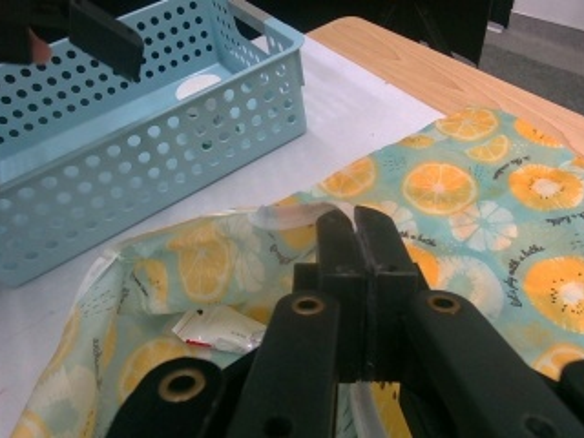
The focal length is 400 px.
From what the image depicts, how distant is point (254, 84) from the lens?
297 millimetres

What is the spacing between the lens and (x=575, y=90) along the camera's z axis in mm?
1260

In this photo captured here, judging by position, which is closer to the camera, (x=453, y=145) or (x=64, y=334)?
(x=64, y=334)

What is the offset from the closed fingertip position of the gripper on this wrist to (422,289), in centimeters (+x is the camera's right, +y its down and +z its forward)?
(1.1, 0.8, -3.1)

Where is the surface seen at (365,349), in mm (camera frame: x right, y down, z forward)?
(15, 27, 82)

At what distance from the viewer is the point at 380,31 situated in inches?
19.62

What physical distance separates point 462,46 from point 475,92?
1023 millimetres

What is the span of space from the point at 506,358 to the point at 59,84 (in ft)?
1.55

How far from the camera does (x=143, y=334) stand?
0.784 feet

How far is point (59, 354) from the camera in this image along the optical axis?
0.20m

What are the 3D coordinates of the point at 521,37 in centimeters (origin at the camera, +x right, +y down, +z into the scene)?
(90.9, -72.1, 151.1)

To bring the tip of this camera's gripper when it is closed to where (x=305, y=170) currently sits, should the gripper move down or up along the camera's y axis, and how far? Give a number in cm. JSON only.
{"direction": "up", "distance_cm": 4.6}

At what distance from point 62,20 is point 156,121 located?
0.08 metres

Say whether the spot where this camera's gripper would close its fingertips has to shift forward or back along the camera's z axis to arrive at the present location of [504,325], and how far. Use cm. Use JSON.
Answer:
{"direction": "forward", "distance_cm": 9.9}

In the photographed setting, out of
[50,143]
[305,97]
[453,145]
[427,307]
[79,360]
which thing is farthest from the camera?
[50,143]

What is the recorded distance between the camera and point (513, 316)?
0.696ft

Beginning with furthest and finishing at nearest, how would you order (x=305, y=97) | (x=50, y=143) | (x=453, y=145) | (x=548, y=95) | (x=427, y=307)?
(x=548, y=95) → (x=50, y=143) → (x=305, y=97) → (x=453, y=145) → (x=427, y=307)

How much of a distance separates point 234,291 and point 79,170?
0.14m

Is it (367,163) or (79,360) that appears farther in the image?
(367,163)

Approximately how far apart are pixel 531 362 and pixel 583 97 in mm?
1403

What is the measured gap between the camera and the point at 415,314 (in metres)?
0.07

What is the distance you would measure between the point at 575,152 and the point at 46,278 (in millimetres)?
428

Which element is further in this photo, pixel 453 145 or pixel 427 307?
pixel 453 145

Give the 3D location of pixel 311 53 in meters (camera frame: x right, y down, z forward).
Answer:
(0.022, -0.188, 0.450)

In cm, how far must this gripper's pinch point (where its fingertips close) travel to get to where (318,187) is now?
19.9

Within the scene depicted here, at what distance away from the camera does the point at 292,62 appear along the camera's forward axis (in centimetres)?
30.2

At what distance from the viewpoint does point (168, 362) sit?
0.06m
